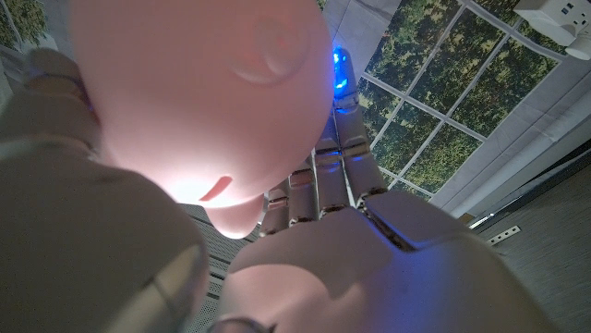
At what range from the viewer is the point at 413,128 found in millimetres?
599

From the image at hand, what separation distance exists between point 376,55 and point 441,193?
483 millimetres

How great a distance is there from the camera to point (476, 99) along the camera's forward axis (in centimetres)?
55.2

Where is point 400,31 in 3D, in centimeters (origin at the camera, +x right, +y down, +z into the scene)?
(25.9, -30.3, 48.9)

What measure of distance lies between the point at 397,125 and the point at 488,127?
9.75 inches

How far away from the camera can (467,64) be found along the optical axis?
51.4 cm

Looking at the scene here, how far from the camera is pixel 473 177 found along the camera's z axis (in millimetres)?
647

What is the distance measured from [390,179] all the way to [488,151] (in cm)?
27.4

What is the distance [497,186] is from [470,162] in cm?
10.1

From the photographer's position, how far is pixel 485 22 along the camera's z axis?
0.472 meters

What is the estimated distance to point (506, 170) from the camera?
0.597m

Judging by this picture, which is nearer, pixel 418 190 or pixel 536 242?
pixel 418 190

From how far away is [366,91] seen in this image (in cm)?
55.9

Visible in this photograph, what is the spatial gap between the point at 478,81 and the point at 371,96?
26.5 centimetres

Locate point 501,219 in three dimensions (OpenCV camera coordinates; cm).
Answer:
(159.6, 33.6, 156.4)

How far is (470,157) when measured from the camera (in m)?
0.626

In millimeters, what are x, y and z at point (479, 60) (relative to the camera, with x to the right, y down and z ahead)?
(464, -250, 508)

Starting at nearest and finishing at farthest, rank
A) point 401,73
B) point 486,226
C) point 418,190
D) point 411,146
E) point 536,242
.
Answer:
point 401,73 < point 411,146 < point 418,190 < point 536,242 < point 486,226

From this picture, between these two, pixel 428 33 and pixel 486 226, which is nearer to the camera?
pixel 428 33

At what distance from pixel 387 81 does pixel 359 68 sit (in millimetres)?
83

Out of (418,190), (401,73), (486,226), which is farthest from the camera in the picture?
(486,226)

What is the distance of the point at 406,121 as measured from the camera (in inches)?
23.32

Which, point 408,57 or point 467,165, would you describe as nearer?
point 408,57
